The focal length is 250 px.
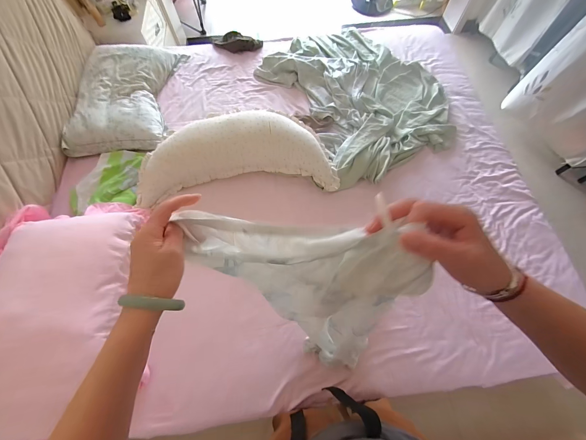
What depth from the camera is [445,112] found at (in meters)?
1.148

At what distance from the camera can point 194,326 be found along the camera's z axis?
0.820 m

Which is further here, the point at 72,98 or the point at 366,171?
the point at 72,98

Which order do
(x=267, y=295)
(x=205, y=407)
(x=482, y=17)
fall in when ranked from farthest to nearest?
(x=482, y=17) > (x=205, y=407) > (x=267, y=295)

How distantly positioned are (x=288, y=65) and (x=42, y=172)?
115.1cm

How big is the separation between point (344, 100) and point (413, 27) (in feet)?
2.413

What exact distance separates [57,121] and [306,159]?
1.070m

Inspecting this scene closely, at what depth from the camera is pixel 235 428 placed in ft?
3.651

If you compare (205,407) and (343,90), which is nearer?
(205,407)

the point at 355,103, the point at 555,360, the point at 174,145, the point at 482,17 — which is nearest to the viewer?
the point at 555,360

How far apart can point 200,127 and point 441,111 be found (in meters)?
1.060

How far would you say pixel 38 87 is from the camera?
40.10 inches

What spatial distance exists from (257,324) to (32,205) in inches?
35.07

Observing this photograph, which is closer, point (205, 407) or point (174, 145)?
point (205, 407)

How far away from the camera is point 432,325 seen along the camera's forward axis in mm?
850

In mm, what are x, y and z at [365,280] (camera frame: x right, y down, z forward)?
(85, 71, 296)

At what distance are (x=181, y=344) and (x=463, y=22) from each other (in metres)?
2.819

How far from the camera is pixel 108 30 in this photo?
144.1cm

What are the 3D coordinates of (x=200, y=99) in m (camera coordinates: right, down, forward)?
(-0.466, -0.605, 1.271)

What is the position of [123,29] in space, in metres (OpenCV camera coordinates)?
(-0.978, -1.097, 1.462)

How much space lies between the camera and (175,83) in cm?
131.0

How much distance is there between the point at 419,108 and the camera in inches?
46.73

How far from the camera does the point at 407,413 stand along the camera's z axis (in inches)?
48.43
